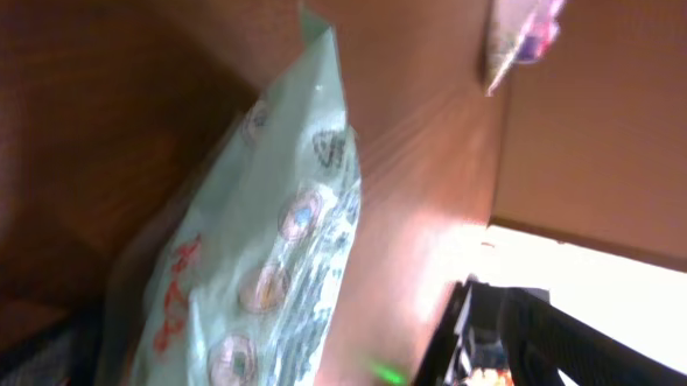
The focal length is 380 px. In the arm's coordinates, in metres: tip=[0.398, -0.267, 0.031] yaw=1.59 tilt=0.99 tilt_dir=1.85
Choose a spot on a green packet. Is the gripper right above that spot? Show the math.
Green packet: at (242, 290)
Spot straight below the gripper: (196, 263)
Offset right in the picture ≈ -0.015 m (as if seen from straight overhead; perspective puts the point's pixel right of the landing spot)
Offset up in the picture ≈ 0.009 m (as if seen from straight overhead; perspective puts the point's pixel below the landing spot)
Picture right, in the arm's axes = (cos(yaw), sin(yaw)) = (cos(1.59), sin(1.59)) = (-0.019, 1.000)
Picture up, in the arm's axes = (-sin(yaw), cos(yaw)) = (-1.000, -0.019)
Move = offset right * picture right + offset up * picture up = -0.015 * (-0.019, 1.000) + 0.009 * (-1.000, -0.019) = (-0.009, -0.015) m
New position = tip + move = (0.398, -0.267) + (-0.009, -0.015) = (0.389, -0.282) m
Length of the move = sqrt((-0.009)^2 + (-0.015)^2) = 0.017 m
Lined up (within 0.02 m)? 0.017 < 0.02, so yes
